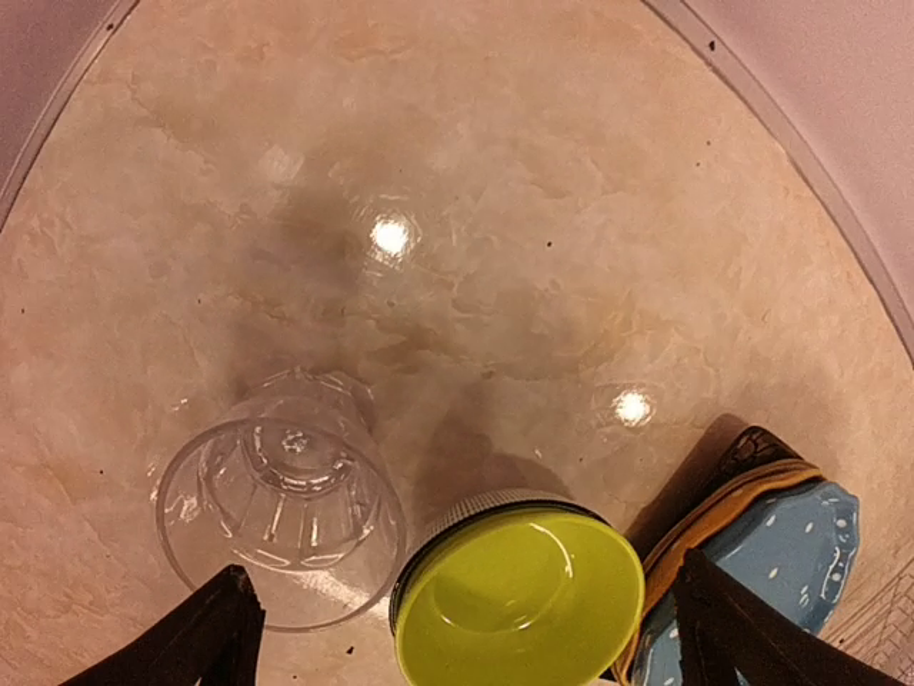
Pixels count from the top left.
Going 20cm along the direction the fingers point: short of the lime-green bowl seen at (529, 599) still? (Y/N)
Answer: N
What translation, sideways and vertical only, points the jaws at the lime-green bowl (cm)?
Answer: 3.6cm right, 13.4cm down
